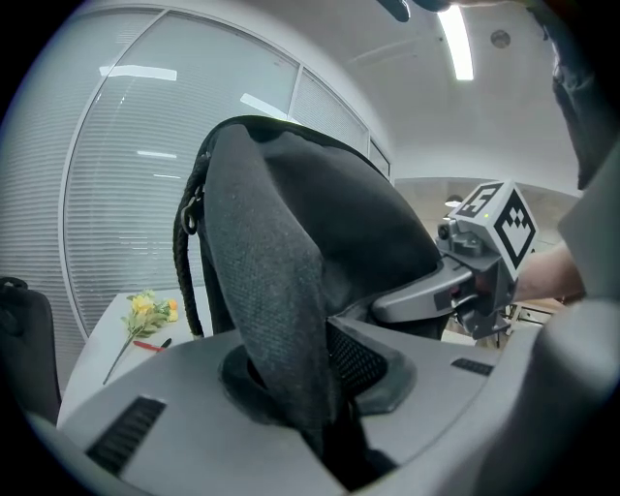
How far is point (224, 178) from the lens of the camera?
0.075m

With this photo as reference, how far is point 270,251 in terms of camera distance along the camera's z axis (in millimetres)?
71

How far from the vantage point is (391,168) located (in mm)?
2156

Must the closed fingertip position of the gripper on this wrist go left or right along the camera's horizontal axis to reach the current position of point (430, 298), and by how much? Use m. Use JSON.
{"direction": "right", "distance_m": 0.098}

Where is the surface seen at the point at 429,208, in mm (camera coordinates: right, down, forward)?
(2864, -930, 2931)

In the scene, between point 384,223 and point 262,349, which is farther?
point 384,223

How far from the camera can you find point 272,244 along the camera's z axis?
0.072 meters

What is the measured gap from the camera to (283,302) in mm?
68

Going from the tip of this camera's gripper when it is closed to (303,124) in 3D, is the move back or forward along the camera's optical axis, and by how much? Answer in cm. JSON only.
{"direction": "forward", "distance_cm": 74.9}

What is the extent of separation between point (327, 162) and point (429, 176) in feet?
8.909

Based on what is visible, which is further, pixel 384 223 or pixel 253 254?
pixel 384 223

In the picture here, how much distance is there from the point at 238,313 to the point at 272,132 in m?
0.157

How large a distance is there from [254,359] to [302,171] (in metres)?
0.137

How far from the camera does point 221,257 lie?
6.8cm

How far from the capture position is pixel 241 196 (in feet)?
0.238

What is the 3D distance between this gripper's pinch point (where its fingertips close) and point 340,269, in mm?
41

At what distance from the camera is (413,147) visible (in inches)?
75.59

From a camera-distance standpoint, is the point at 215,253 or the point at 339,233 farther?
the point at 339,233

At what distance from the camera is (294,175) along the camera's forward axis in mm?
118

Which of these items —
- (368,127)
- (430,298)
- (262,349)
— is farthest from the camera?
(368,127)

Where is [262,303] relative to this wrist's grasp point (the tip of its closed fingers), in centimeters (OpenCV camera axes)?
(-3.2, -2.6, -4.4)

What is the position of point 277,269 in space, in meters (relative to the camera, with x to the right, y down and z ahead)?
(-0.017, 0.011, 0.070)

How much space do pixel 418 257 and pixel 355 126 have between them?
179.4cm

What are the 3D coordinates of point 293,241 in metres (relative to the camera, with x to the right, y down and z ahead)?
(-0.010, -0.003, 0.077)

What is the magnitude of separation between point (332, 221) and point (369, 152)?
192.3cm

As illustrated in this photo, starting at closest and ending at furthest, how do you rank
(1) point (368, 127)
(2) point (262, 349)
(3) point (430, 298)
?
(2) point (262, 349) → (3) point (430, 298) → (1) point (368, 127)
